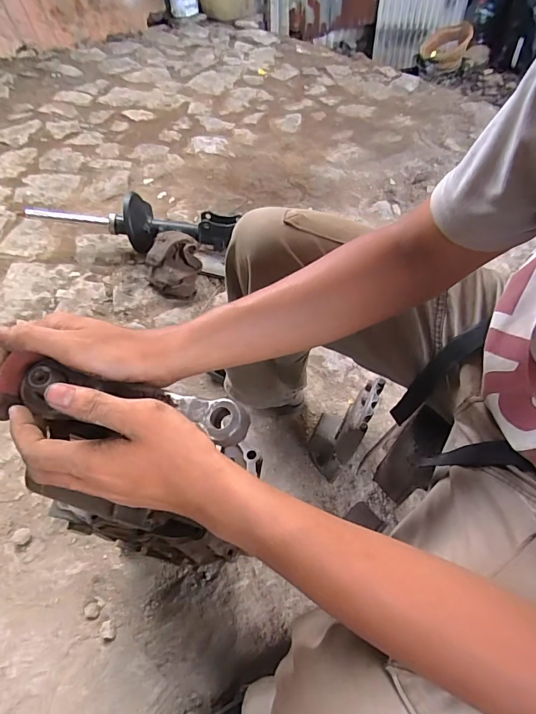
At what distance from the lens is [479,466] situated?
0.401m

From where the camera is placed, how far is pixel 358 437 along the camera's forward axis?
64.9 cm

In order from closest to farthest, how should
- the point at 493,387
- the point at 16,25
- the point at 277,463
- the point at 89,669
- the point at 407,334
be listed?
the point at 493,387 → the point at 407,334 → the point at 89,669 → the point at 277,463 → the point at 16,25

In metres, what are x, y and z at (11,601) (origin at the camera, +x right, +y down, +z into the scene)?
(-0.431, 0.411, 0.714)

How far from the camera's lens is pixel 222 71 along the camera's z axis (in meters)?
2.039

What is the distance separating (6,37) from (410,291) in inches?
102.00

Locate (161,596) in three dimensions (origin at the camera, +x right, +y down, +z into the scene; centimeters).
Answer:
(-18.2, 41.0, 71.4)

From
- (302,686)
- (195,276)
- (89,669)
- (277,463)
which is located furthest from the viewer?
(195,276)

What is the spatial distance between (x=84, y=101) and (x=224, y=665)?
6.919 feet

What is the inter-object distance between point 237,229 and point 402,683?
46.0cm

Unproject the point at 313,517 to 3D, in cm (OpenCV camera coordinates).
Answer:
(2.8, 10.0, 25.6)

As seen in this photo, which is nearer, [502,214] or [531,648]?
[531,648]

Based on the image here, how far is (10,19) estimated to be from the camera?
203.1 cm

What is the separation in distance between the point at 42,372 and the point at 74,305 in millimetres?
881

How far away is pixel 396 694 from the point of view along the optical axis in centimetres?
24.0

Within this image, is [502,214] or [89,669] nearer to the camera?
[502,214]

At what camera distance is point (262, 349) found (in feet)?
1.179

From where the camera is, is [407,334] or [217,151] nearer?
[407,334]

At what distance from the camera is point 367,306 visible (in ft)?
1.195

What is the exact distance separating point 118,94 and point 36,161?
0.590 meters

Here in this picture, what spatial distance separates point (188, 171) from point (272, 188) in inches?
12.24

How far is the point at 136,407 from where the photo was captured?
0.261 m

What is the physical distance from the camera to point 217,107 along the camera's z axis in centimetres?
184.9
